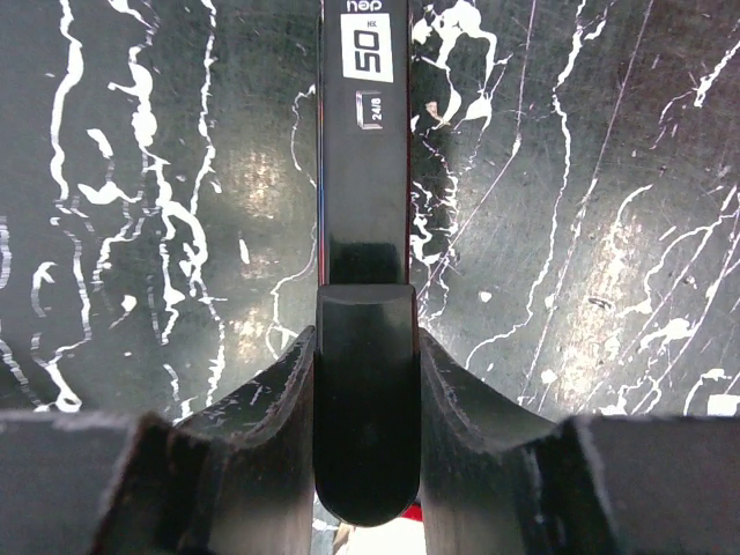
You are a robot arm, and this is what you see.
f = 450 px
depth of the spot at pixel (389, 339)
Report lengths in m. Roughly is fine. 0.12 metres.
Distance of the spot at pixel (575, 156) from camera < 0.3 metres? Answer yes or no. Yes.
Range to the spot at pixel (178, 110) (m)? Roughly is fine. 0.17 metres.
what is distance of the spot at pixel (288, 509) to the camera
Report lengths in m. Roughly is fine. 0.09 metres.
What's the spatial distance between the spot at pixel (288, 509) and the spot at pixel (178, 110) (m)? Roughly is fine. 0.15 metres.
How far from the camera would you say the spot at pixel (445, 264) is (m)? Roughly is fine. 0.19 metres.
